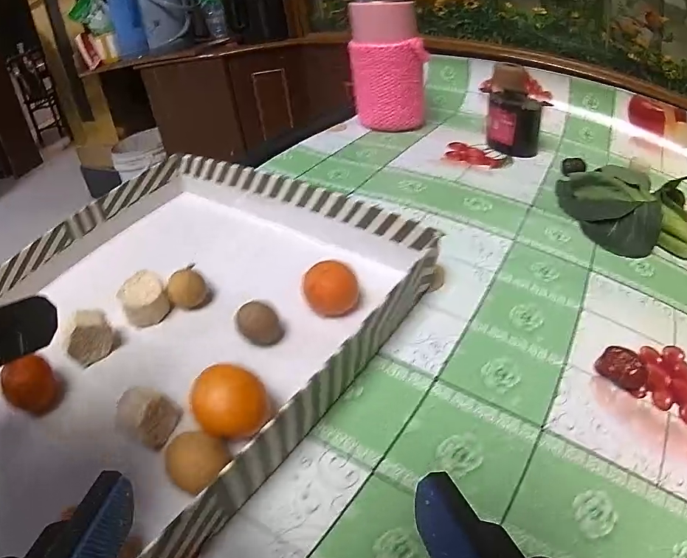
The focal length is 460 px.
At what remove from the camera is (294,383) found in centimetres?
21.0

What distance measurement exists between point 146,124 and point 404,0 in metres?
1.886

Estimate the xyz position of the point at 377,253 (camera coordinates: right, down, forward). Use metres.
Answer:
(0.021, -0.015, 0.277)

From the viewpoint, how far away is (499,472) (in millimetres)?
173

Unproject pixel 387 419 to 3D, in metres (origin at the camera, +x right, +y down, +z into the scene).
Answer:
(0.021, 0.062, 0.197)

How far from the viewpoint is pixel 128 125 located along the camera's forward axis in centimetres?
188.1

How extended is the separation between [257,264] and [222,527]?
0.167 metres

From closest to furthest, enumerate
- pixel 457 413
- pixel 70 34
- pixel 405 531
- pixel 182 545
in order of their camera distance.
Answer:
1. pixel 182 545
2. pixel 405 531
3. pixel 457 413
4. pixel 70 34

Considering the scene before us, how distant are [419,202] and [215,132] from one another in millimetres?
1333

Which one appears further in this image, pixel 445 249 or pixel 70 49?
pixel 70 49

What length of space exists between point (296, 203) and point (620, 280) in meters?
0.227

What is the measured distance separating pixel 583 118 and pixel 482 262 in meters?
0.345

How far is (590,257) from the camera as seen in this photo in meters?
0.291

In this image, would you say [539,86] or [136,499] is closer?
[136,499]

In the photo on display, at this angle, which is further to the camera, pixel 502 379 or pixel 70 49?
pixel 70 49

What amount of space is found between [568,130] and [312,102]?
1.117 meters

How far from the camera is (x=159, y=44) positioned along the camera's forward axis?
135.1cm

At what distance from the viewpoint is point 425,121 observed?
0.509 meters

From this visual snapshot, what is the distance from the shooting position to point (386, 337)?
0.230 m

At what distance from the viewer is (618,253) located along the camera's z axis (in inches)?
11.54

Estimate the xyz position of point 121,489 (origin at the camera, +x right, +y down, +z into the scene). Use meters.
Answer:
(-0.054, 0.051, 0.093)

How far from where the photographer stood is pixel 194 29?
4.502 ft

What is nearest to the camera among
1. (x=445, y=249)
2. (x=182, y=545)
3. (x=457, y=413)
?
(x=182, y=545)
